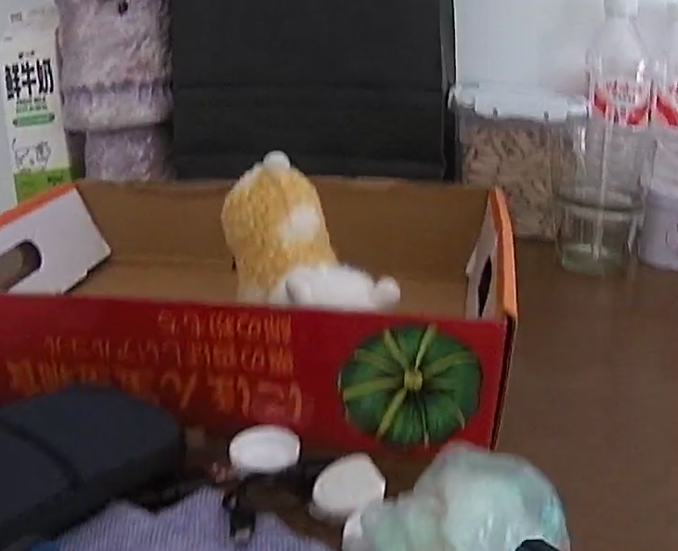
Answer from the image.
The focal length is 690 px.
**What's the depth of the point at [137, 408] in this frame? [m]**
0.276 m

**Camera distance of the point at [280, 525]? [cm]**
24.4 cm

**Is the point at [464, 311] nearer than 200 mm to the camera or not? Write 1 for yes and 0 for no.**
0

